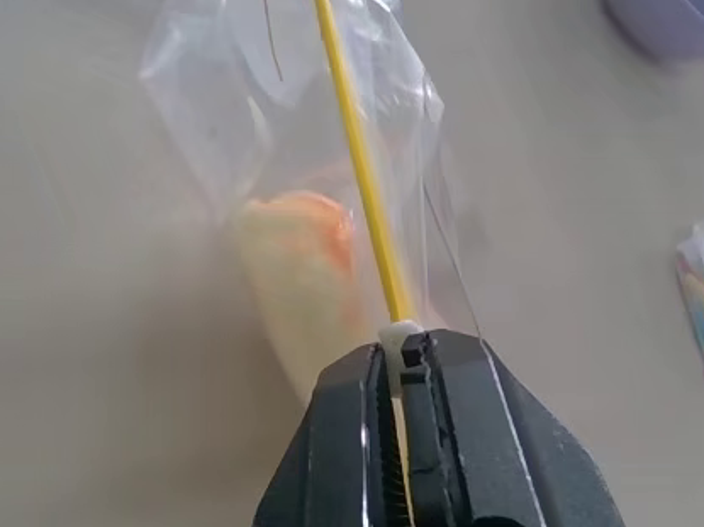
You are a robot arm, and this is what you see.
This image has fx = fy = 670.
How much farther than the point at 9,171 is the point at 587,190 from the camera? With the point at 9,171 set to zero depth, the point at 587,190 sits at 190mm.
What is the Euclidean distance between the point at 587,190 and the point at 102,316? The point at 587,190 and the point at 102,316 sit about 295mm from each other.
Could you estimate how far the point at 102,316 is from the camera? In this image, the depth of the point at 102,316 is roughly 202mm.
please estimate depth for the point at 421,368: The distance between the lens and the point at 421,368 is 83mm.
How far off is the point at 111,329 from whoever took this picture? The point at 111,329 has a depth from the camera of 202mm.
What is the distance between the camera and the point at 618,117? The point at 618,117 lies at roughly 460mm from the camera.
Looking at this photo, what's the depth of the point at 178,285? From the look of it, the point at 178,285 is 221mm from the camera.
